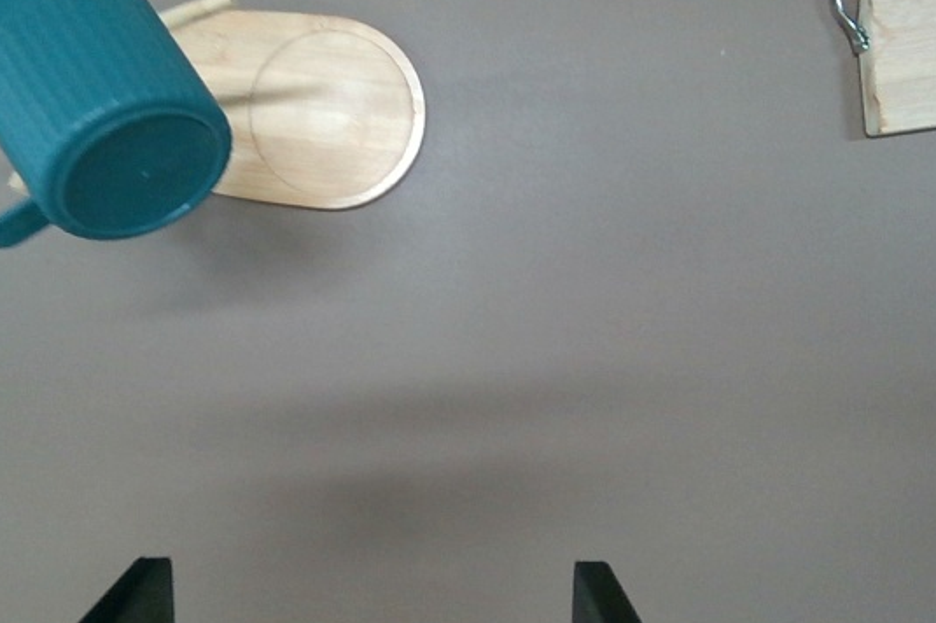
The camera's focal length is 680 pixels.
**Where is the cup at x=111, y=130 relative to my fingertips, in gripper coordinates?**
The gripper should go 96 mm to the left, 120 mm up and 79 mm forward.

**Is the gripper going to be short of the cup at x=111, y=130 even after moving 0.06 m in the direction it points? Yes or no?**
yes

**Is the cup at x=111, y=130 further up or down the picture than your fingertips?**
The cup at x=111, y=130 is further up in the picture.

